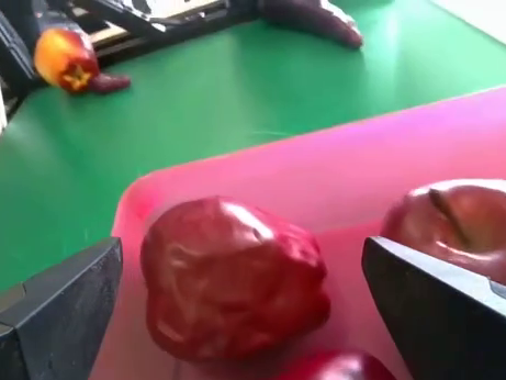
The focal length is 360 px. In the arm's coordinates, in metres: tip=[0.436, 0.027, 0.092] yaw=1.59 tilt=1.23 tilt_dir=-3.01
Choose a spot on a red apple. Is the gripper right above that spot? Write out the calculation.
Red apple: pixel (486, 224)
Where the gripper would land: (281, 332)
Gap right in the picture ≈ 0.073 m
Gap up in the picture ≈ 0.011 m
Picture right, in the arm's axes = (cos(yaw), sin(yaw)) = (cos(1.59), sin(1.59)) = (-0.019, 1.000)
Picture up, in the arm's axes = (-sin(yaw), cos(yaw)) = (-1.000, -0.019)
Move = gap right · picture right + gap up · picture up = 0.073 · (-0.019, 1.000) + 0.011 · (-1.000, -0.019) = (-0.012, 0.073) m
New position = tip + move = (0.436, 0.027) + (-0.012, 0.073) = (0.424, 0.100) m
Length of the move = √((-0.012)² + 0.073²) = 0.074 m
Lined up (within 0.02 m)? 0.074 ≥ 0.02, so no
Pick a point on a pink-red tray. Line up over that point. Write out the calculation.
Pink-red tray: pixel (327, 177)
Where the gripper would land: (281, 332)
Gap right in the picture ≈ 0.036 m
Gap up in the picture ≈ 0.083 m
Picture right, in the arm's axes = (cos(yaw), sin(yaw)) = (cos(1.59), sin(1.59)) = (-0.019, 1.000)
Picture up, in the arm's axes = (-sin(yaw), cos(yaw)) = (-1.000, -0.019)
Move = gap right · picture right + gap up · picture up = 0.036 · (-0.019, 1.000) + 0.083 · (-1.000, -0.019) = (-0.084, 0.034) m
New position = tip + move = (0.436, 0.027) + (-0.084, 0.034) = (0.352, 0.061) m
Length of the move = √((-0.084)² + 0.034²) = 0.091 m
Lined up to begin with (within 0.02 m)? 0.091 ≥ 0.02, so no
